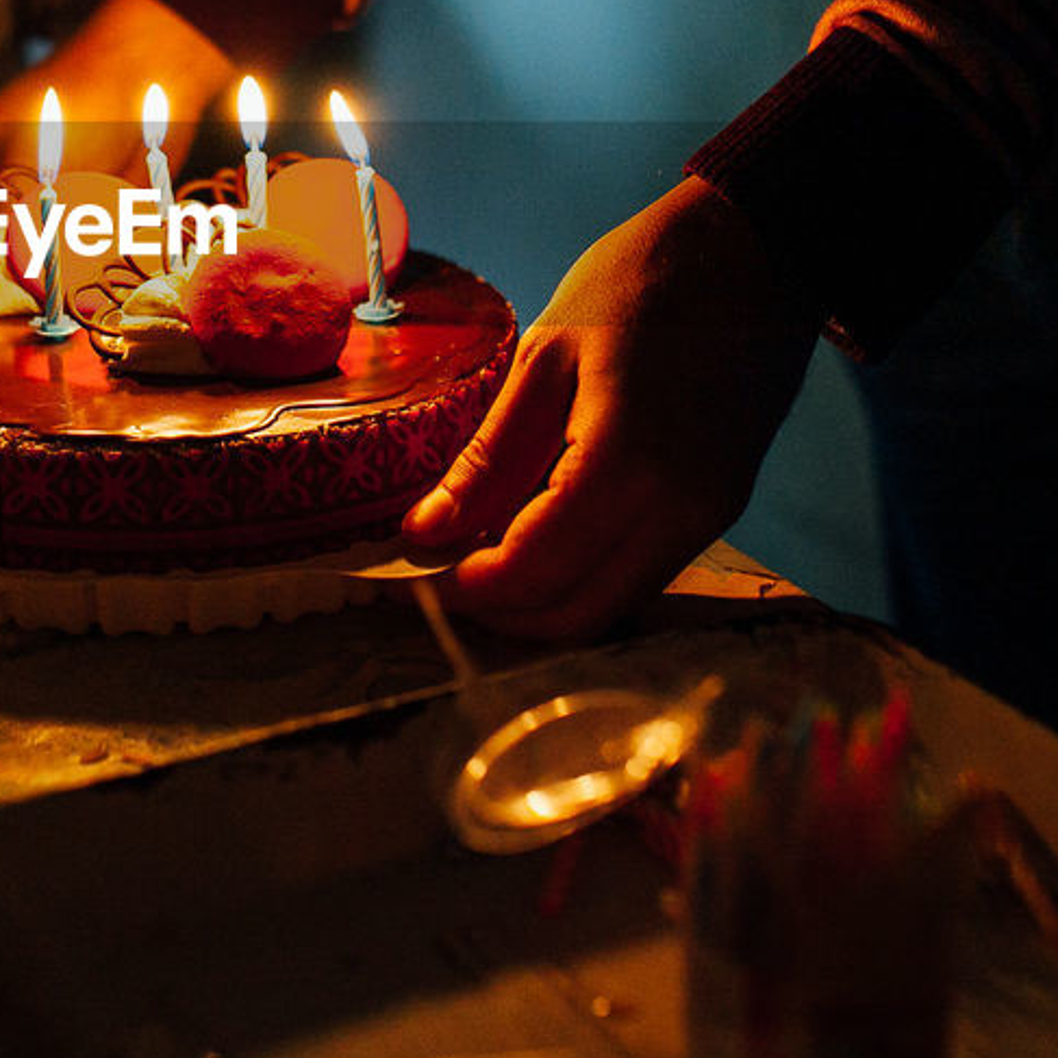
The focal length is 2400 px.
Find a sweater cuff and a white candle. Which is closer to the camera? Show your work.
Sweater cuff: at (859, 190), depth ~ 65.7 cm
White candle: at (53, 218), depth ~ 82.8 cm
Depths: 65.7 < 82.8
Closer to the camera: sweater cuff
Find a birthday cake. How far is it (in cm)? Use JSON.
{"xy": [148, 402], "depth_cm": 76.7}
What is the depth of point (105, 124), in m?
0.961
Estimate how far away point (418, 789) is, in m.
0.612
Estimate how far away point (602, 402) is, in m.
0.667
